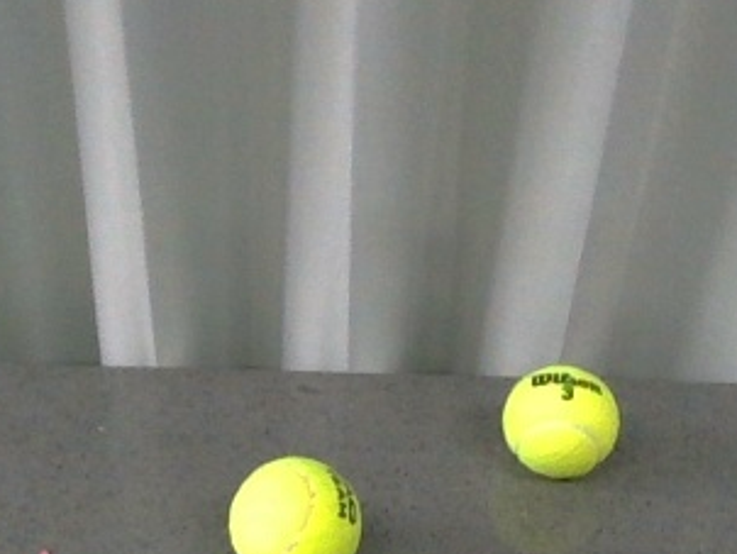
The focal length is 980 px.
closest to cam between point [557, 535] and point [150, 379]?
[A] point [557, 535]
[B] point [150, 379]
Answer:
[A] point [557, 535]
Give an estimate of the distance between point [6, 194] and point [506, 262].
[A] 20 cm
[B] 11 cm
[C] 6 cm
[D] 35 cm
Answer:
[D] 35 cm
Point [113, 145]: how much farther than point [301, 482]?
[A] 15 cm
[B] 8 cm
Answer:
[A] 15 cm
